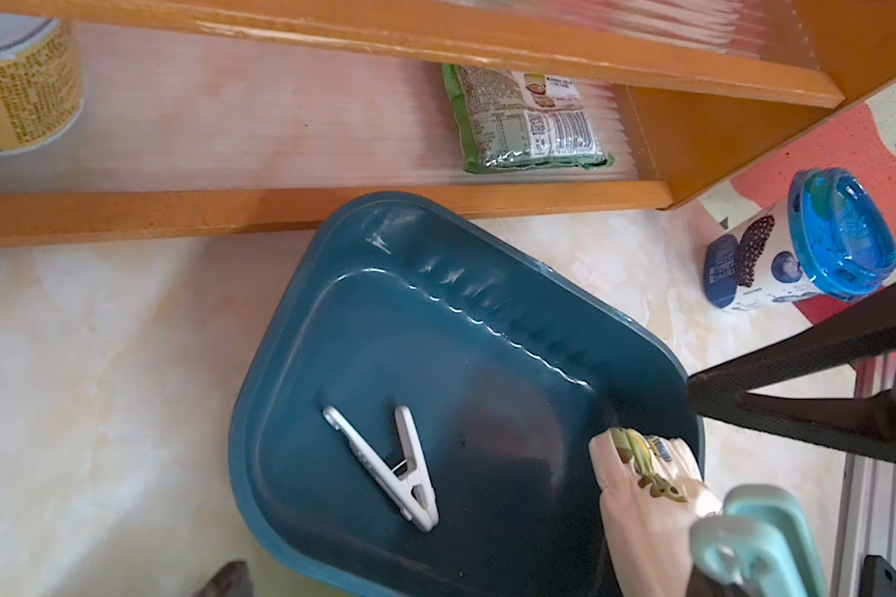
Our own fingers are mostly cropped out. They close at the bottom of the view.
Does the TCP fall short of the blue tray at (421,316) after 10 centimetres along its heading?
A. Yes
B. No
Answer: A.
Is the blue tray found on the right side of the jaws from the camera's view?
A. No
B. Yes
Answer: A.
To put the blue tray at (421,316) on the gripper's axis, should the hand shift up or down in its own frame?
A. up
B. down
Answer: B.
